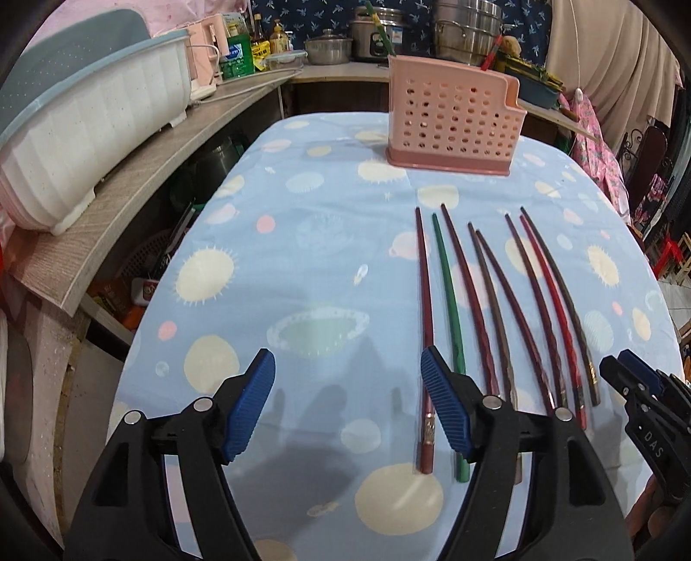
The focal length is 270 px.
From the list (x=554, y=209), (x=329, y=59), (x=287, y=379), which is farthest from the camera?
(x=329, y=59)

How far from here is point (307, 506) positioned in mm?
117

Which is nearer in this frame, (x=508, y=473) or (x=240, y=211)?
(x=508, y=473)

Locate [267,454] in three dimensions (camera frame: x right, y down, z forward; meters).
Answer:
(-0.050, 0.112, 0.138)

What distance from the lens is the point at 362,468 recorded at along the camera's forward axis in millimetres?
133

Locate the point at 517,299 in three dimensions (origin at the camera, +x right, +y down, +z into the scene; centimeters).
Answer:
(14.9, 1.7, 19.6)

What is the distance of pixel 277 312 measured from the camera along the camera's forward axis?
20.1 cm

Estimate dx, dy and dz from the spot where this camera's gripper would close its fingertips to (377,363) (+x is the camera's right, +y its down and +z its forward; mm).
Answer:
(22, 22, 44)

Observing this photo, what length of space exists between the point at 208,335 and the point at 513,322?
0.25 m

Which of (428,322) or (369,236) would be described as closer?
(428,322)

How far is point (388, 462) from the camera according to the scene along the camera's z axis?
134 millimetres

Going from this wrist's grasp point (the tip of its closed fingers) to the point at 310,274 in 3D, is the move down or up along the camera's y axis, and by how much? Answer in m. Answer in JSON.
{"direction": "up", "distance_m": 0.039}

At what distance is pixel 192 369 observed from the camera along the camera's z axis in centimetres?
17.1

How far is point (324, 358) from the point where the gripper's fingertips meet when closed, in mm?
53

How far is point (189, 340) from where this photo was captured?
186 millimetres

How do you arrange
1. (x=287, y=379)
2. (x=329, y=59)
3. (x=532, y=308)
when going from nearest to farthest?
(x=287, y=379)
(x=532, y=308)
(x=329, y=59)

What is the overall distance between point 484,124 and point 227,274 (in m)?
0.34

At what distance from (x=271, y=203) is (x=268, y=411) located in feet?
0.71

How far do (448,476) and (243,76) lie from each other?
1.00 metres

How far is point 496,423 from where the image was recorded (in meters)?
0.06

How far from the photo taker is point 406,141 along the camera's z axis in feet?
0.97

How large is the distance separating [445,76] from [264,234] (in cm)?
26.6

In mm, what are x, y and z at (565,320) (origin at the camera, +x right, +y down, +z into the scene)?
(195, 37, 175)

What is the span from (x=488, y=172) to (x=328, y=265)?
0.882 feet

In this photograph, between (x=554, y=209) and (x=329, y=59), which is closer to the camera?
(x=554, y=209)

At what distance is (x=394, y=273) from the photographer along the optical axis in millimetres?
218

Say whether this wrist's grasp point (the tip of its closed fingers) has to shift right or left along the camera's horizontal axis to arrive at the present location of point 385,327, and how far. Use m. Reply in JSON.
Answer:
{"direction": "right", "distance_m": 0.029}
